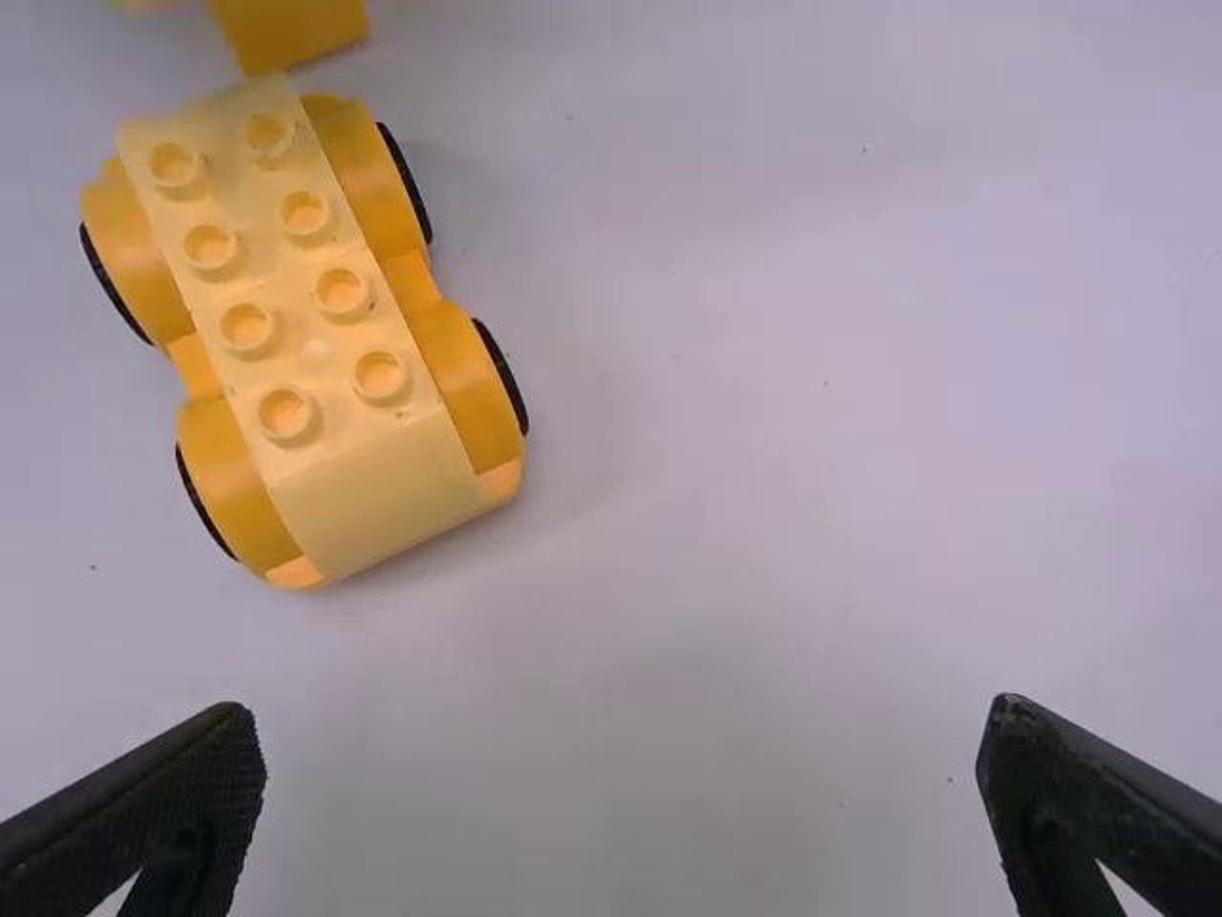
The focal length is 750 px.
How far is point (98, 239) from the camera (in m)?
0.13
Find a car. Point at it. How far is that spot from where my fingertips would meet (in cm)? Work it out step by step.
Where the fingertips would meet: at (618, 742), depth ≈ 9.5 cm
Car: at (314, 333), depth ≈ 12.5 cm
Forward = object depth - fingertip depth = 12.5 - 9.5 = 3.0 cm
Right of the fingertips ≈ -5.1 cm
Down from the fingertips ≈ -5.7 cm
Straight-line distance = sqrt(forward^2 + right^2 + down^2) = sqrt(3.0^2 + (-5.1)^2 + (-5.7)^2) = 8.2 cm
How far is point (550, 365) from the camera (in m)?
0.17
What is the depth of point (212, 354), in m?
0.12
